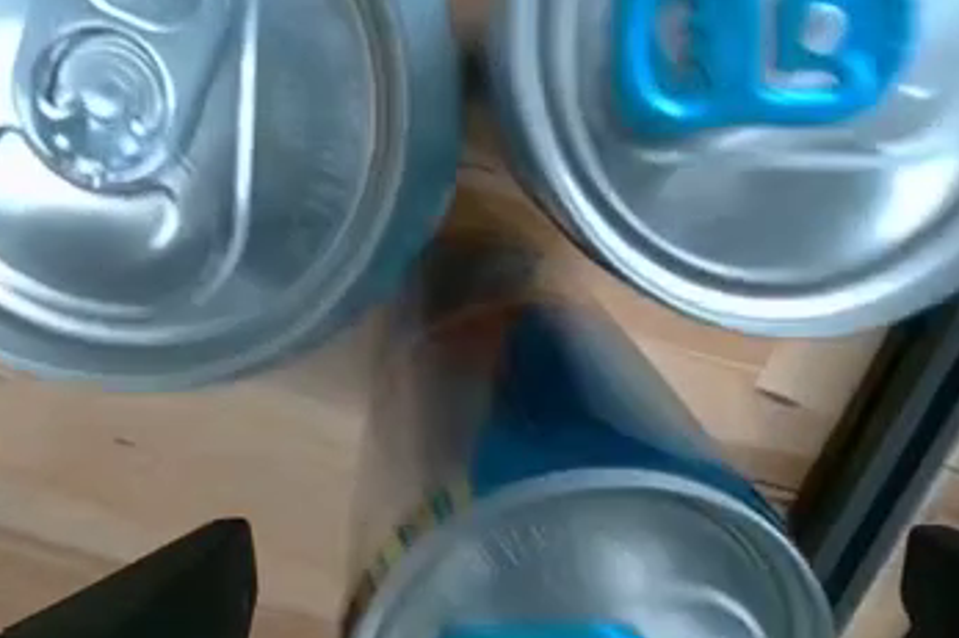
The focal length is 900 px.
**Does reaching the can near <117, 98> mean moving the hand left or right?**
left

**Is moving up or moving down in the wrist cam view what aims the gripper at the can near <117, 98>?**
up

